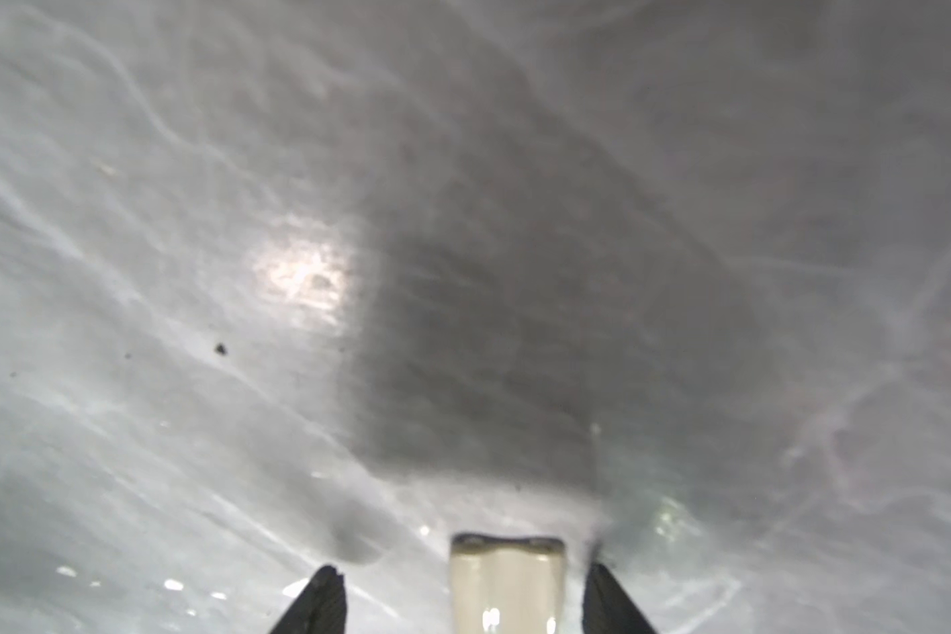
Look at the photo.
From the gripper's perspective, how far above or below its aim is the cover plate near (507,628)?

0.014 m down

Which way is the cover plate from the fingertips, left or right, and how far?

0.011 m right

